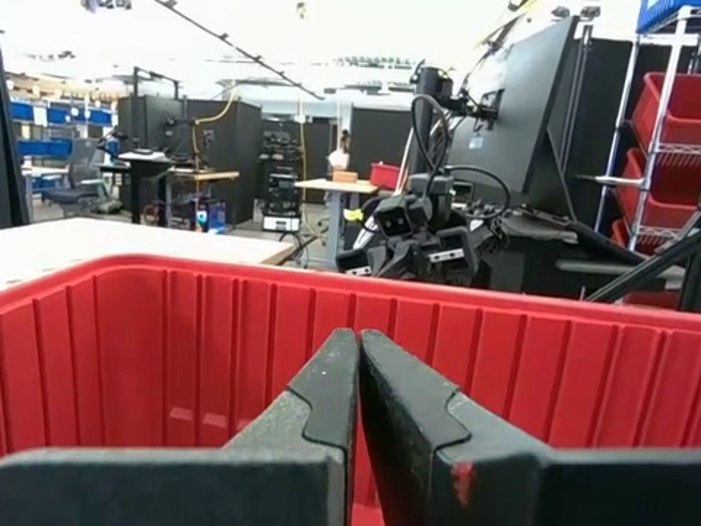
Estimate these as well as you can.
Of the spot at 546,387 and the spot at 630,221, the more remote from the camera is the spot at 630,221.
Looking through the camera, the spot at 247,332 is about 38.2 cm away.
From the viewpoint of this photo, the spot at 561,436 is 36.3 cm away.
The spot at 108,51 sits 529.8 cm from the camera.
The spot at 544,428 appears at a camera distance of 36.3 cm.
